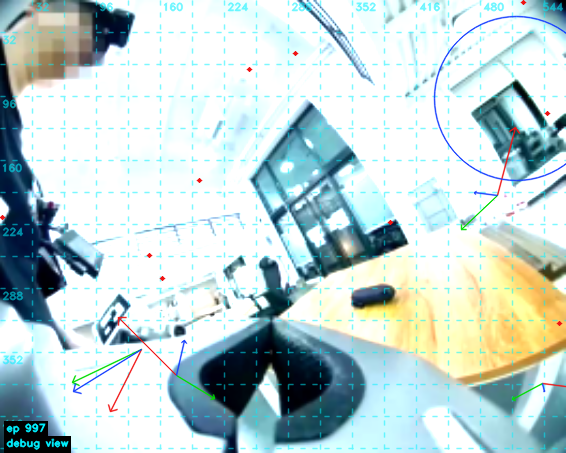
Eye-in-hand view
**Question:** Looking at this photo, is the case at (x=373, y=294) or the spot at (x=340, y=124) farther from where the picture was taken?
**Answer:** The spot at (x=340, y=124).

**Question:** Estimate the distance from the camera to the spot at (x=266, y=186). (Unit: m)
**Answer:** 5.43m.

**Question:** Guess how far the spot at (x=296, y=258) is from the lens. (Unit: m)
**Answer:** 5.20m.

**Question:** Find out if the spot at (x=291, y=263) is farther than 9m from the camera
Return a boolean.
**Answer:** False

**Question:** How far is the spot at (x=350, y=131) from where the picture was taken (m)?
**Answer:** 3.14m.

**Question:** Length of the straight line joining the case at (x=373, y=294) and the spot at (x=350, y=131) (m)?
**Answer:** 3.72m.

